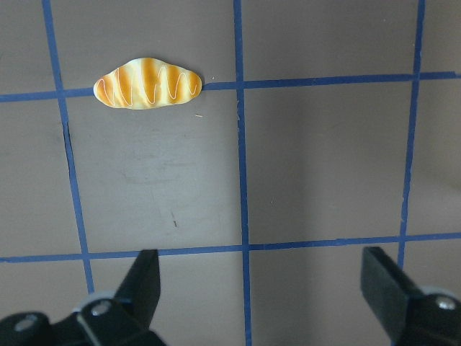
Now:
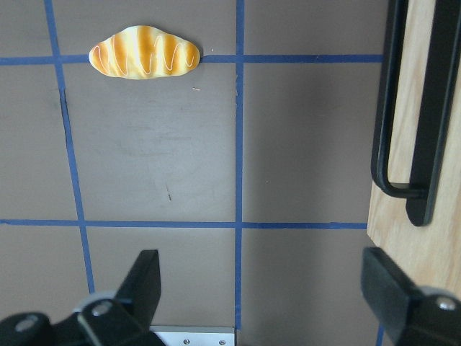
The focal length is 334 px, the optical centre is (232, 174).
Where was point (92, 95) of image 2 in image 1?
[96, 126]
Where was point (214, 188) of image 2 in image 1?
[220, 212]
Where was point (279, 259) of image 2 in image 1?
[288, 280]
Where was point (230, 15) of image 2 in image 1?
[228, 45]
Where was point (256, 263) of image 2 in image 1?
[265, 286]
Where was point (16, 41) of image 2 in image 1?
[18, 77]
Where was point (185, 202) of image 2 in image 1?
[191, 227]
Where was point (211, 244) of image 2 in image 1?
[219, 269]
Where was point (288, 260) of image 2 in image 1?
[297, 281]
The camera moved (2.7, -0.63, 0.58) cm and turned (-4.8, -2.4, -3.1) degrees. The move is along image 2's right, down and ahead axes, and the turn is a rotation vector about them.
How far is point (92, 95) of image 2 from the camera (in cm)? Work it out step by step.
Match in image 1: (96, 126)
Lens distortion: small
Without the rotation = (96, 126) rotated by (4.8, 2.4, 3.1) degrees = (113, 91)
Disparity in x = 113 - 92 = 21 px
Pixels from centre = 113 - 232 = -119 px
Depth = (focal length * move right - pixels from centre * move ahead) / disparity = (334 * 2.7 - (-119) * 0.58) / 21 = (901.8 - (-69.02)) / 21 = 970.82 / 21 = 46.2 cm
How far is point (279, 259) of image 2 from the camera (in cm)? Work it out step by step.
Match in image 1: (288, 280)
Lens distortion: small
Without the rotation = (288, 280) rotated by (4.8, 2.4, 3.1) degrees = (296, 254)
Disparity in x = 296 - 279 = 17 px
Pixels from centre = 296 - 232 = 64 px
Depth = (focal length * move right - pixels from centre * move ahead) / disparity = (334 * 2.7 - 64 * 0.58) / 17 = (901.8 - 37.12) / 17 = 864.68 / 17 = 50.9 cm
